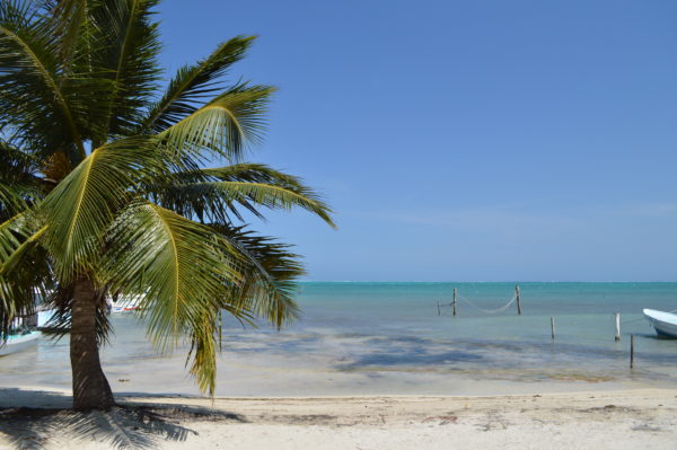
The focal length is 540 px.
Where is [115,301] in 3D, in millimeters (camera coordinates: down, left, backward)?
(1039, 3016, -7332)

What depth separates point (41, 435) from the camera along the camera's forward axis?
20.2 ft

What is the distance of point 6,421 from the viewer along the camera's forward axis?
6.92 meters

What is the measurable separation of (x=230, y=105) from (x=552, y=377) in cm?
1278

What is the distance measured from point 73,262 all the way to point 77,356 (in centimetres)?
250

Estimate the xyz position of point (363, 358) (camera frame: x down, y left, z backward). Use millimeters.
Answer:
(4847, -924, -19719)

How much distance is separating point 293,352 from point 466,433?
48.3 feet

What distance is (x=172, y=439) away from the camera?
6547mm

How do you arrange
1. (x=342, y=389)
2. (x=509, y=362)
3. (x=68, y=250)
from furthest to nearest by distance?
(x=509, y=362) > (x=342, y=389) > (x=68, y=250)

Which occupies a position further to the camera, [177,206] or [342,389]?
[342,389]

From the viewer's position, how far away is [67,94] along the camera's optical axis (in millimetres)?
6293

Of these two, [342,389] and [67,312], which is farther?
[342,389]

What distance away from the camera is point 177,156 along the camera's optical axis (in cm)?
688

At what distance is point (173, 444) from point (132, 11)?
536cm

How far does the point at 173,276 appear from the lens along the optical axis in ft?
17.0

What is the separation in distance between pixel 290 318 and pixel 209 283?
230 cm

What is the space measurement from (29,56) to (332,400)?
830cm

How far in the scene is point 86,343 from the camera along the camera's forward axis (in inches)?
280

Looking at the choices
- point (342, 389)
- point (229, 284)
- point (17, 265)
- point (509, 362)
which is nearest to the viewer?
point (17, 265)

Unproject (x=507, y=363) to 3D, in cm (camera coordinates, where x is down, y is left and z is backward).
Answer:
(467, -568, -1823)

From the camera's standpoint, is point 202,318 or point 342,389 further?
point 342,389

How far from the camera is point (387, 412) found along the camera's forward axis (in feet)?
30.3

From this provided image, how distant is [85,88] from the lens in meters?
6.32
